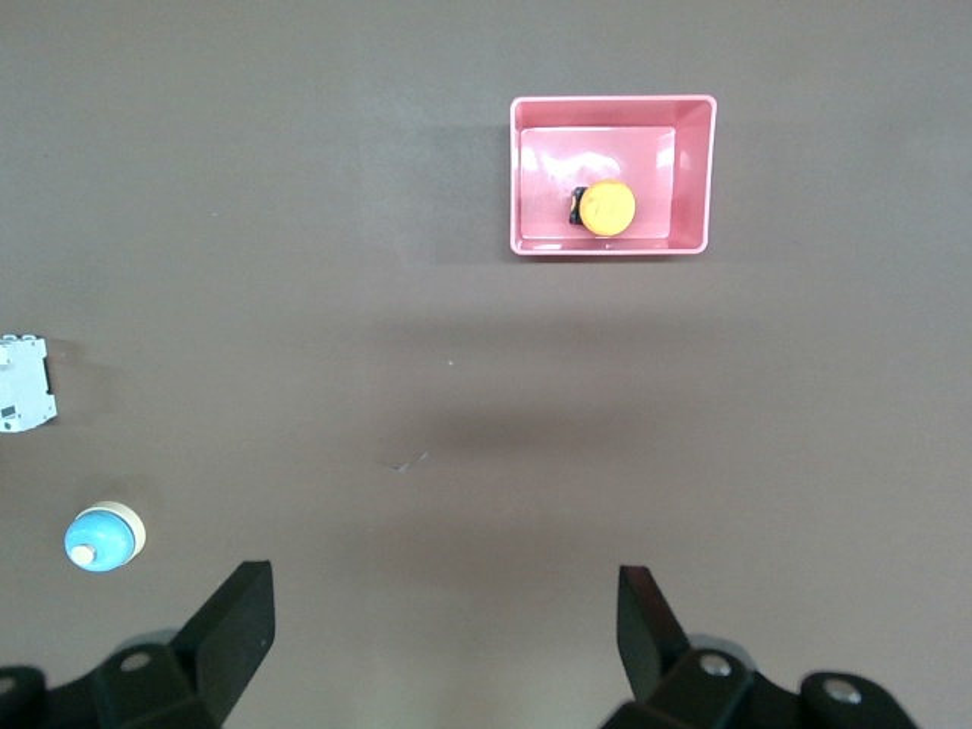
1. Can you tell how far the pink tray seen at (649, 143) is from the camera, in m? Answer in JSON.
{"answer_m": 0.478}
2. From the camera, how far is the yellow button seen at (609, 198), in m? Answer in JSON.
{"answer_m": 0.411}
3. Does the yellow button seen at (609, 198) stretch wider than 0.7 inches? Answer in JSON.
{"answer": true}
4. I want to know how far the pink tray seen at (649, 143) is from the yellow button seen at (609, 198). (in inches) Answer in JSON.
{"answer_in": 4.1}
